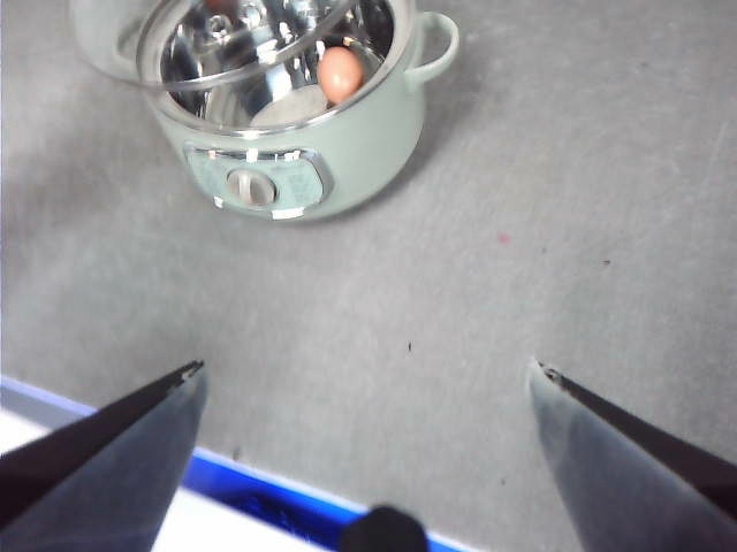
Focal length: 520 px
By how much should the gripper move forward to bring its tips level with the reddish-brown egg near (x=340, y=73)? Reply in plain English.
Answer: About 387 mm, forward only.
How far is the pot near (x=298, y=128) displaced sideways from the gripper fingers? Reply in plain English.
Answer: I'd say 57 mm to the left.
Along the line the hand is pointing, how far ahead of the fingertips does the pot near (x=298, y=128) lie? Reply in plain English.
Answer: Close to 280 mm.
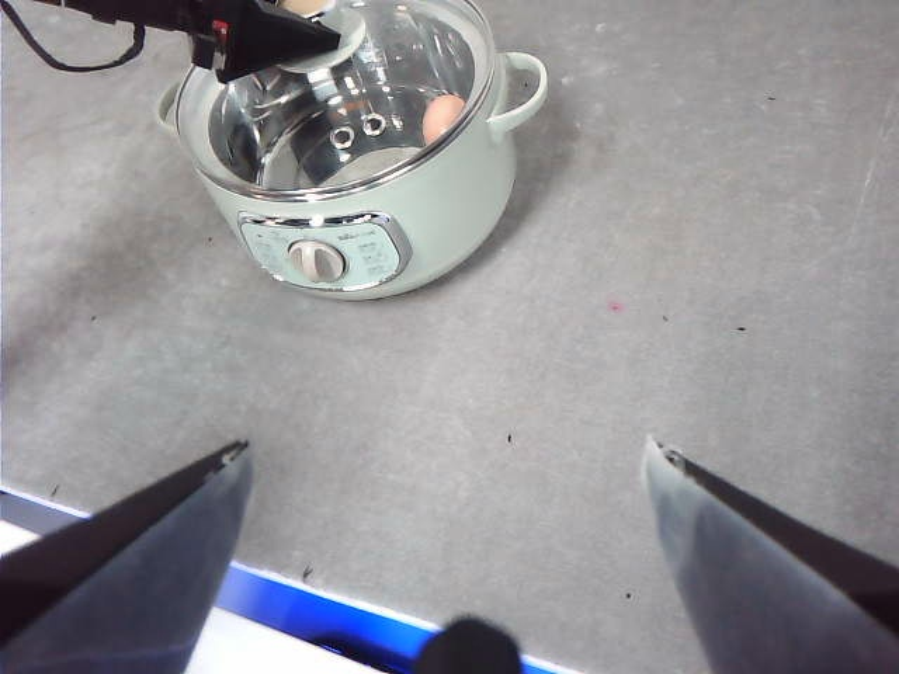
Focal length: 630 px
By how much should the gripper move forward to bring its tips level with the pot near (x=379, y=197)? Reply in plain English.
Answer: About 300 mm, forward only.
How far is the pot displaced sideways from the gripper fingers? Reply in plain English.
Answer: I'd say 52 mm to the left.
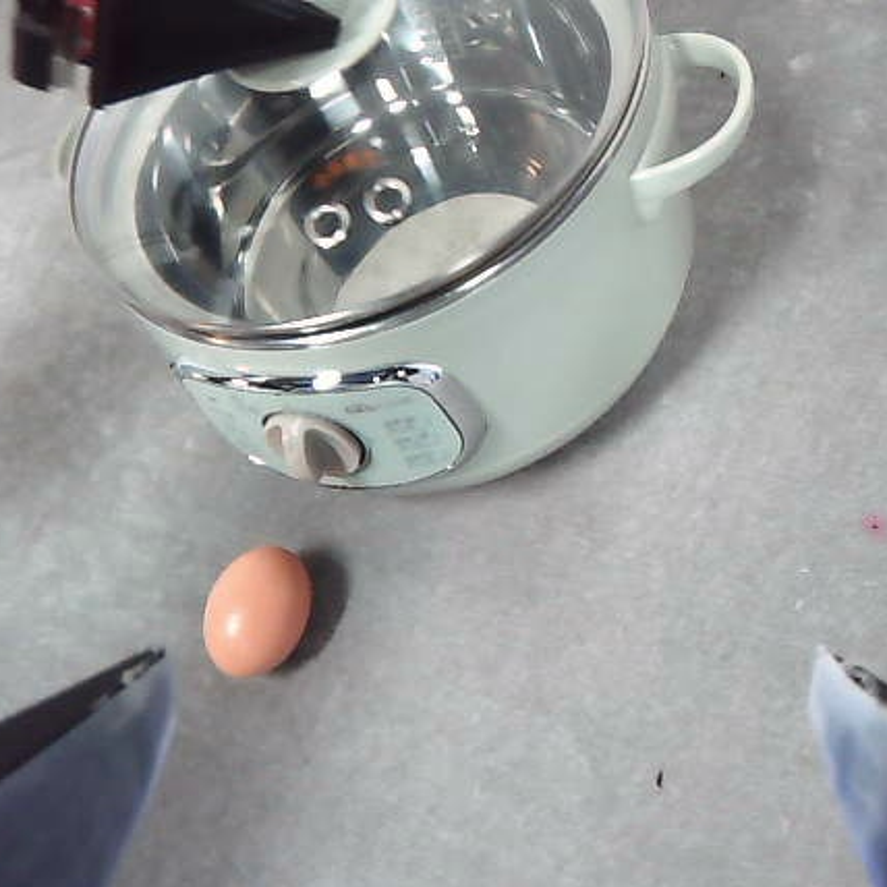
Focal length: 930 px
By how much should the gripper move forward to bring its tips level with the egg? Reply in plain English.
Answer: About 234 mm, forward only.
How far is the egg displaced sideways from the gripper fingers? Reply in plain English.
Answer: I'd say 106 mm to the left.
